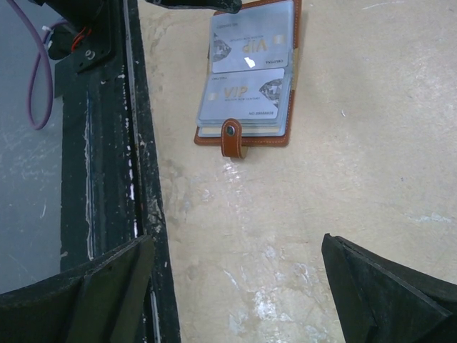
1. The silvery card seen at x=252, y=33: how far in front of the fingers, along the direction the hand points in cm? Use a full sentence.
The fingertips would draw even with the silvery card seen at x=252, y=33 after a forward move of 24.9 cm.
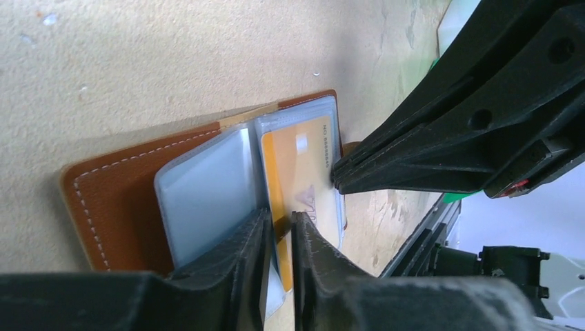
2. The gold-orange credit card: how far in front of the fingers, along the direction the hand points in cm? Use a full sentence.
The fingertips would draw even with the gold-orange credit card after a forward move of 2.8 cm.
